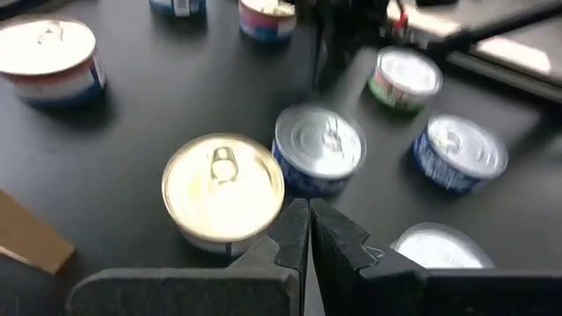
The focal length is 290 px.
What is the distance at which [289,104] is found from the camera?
0.33 metres

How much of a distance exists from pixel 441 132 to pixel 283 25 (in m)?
0.24

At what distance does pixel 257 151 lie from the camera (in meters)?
0.23

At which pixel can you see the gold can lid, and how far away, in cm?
(223,175), 21.0 cm

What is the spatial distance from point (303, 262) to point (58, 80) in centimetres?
29.0

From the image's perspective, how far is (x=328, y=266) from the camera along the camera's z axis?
0.08 m

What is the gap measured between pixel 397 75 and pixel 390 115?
50mm

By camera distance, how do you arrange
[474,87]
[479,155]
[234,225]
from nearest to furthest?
[234,225] → [479,155] → [474,87]

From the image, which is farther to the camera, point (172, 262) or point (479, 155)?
point (479, 155)

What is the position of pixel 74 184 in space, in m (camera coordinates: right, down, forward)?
(-0.171, 0.020, 0.230)

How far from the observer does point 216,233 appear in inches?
7.21

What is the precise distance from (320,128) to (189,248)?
0.16 m

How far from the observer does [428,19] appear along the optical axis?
20.31 inches

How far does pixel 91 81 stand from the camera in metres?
0.27

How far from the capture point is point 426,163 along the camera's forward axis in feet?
0.96

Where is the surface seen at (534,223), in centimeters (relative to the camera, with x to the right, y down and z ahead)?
(25.6, 6.4, 28.7)

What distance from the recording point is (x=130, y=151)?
10.11 inches

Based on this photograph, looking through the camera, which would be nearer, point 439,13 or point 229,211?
point 229,211
